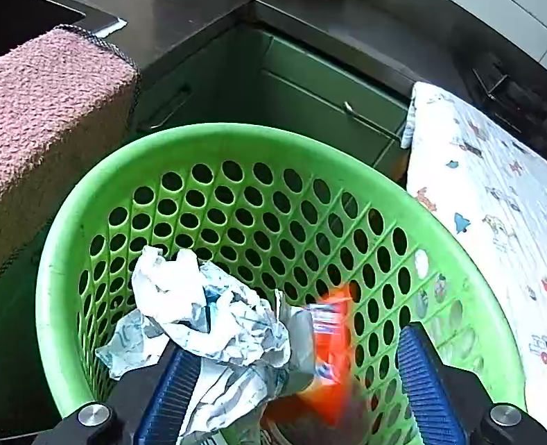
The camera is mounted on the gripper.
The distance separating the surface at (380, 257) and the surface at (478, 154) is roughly 25.7 centimeters.
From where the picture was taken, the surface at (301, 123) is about 72.0 centimeters away.
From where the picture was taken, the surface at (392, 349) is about 31.4 centimeters away.
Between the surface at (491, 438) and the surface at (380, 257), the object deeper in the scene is the surface at (380, 257).
